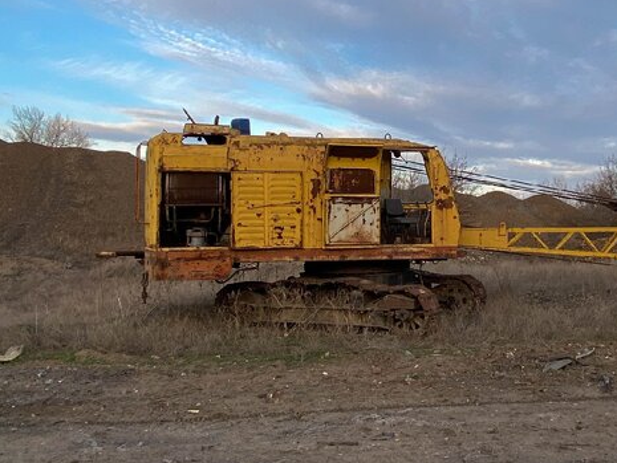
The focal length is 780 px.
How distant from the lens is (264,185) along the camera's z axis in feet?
39.5

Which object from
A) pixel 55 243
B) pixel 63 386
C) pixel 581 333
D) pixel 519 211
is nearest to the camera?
pixel 63 386

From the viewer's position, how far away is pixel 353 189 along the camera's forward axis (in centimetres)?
1229

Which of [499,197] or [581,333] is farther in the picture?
[499,197]

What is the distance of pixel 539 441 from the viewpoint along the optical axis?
6010 millimetres

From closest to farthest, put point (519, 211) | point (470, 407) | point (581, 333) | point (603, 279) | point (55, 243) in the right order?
point (470, 407), point (581, 333), point (603, 279), point (55, 243), point (519, 211)

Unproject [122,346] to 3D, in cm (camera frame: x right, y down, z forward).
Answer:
(-240, 148, 1114)

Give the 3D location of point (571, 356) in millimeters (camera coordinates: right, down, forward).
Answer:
(3199, 1501, 9404)

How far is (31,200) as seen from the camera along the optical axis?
126 feet

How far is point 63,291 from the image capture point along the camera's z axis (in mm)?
20418

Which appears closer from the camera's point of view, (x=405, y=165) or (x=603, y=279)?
(x=405, y=165)

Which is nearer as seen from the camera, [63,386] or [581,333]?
[63,386]

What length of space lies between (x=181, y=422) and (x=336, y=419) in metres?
1.31

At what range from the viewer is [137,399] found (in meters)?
8.08

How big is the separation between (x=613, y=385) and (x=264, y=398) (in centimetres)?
348

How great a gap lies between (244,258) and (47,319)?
12.1 feet

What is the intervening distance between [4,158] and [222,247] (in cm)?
3121

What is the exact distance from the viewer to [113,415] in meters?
7.43

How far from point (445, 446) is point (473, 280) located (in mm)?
7696

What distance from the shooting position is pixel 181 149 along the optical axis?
39.9 ft

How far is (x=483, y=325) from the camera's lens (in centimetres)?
1167

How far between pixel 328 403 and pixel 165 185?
225 inches

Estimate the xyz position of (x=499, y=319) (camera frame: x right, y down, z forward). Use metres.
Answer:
(2.97, 1.33, 12.03)
